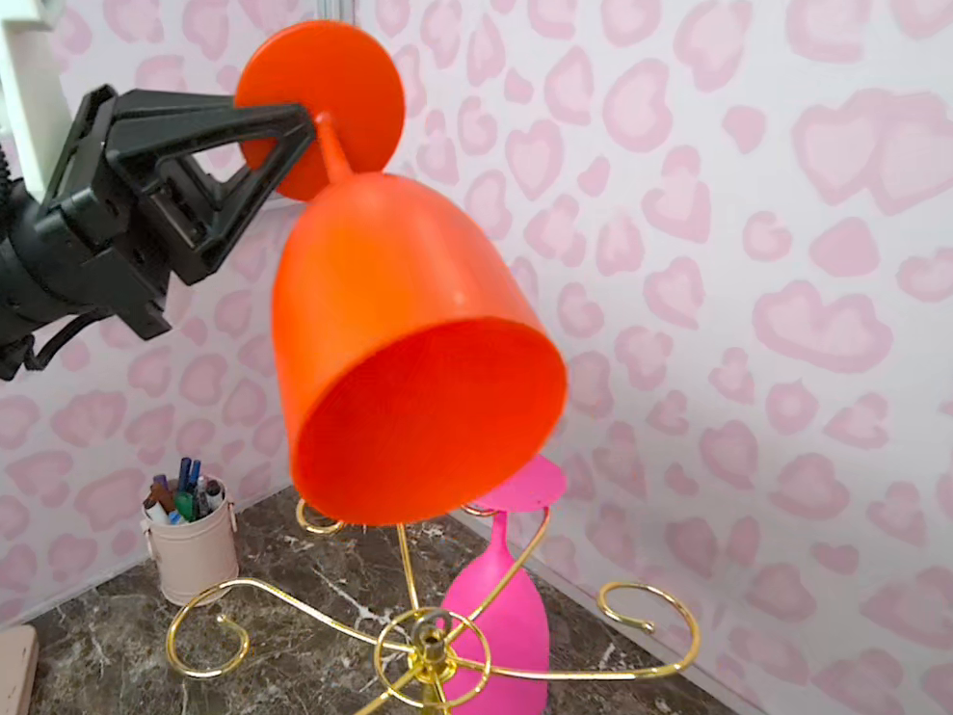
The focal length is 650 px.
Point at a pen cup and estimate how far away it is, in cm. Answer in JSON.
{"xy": [191, 548], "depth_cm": 73.0}
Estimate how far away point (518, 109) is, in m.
0.68
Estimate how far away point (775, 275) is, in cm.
54.9
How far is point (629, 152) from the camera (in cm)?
61.0
